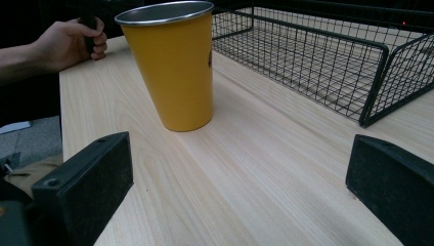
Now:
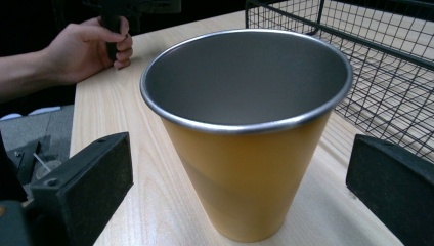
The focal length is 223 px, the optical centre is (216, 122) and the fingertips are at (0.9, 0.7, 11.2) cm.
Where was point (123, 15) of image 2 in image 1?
[98, 16]
